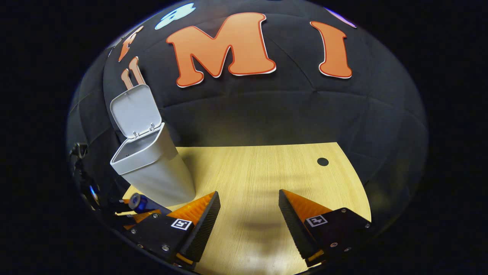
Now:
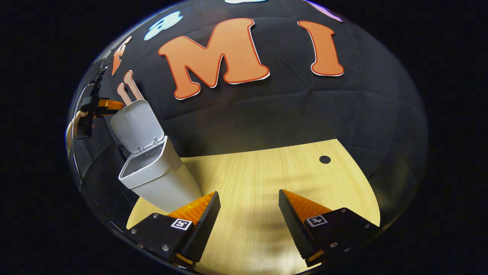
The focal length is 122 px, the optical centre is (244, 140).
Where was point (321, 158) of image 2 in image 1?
[319, 160]
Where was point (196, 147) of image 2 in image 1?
[193, 137]
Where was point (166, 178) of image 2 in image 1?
[158, 166]
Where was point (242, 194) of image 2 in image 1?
[235, 190]
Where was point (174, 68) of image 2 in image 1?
[179, 56]
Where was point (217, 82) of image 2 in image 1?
[221, 72]
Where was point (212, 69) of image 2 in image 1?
[218, 59]
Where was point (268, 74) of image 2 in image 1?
[274, 68]
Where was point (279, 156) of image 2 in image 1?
[277, 154]
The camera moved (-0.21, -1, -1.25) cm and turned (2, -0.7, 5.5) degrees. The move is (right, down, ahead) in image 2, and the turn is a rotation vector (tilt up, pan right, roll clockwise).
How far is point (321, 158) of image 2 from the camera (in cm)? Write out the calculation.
In image 1: (319, 160)
Lens distortion: too large to triangulate
Depth ≈ 44.5 cm
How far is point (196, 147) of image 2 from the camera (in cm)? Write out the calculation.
In image 1: (193, 137)
Lens distortion: small
Without the rotation = (193, 137) rotated by (-2, 0.7, -5.5) degrees = (195, 146)
Shift in x = 195 - 196 = -1 px, too small to triangulate
Depth ≈ 59.3 cm
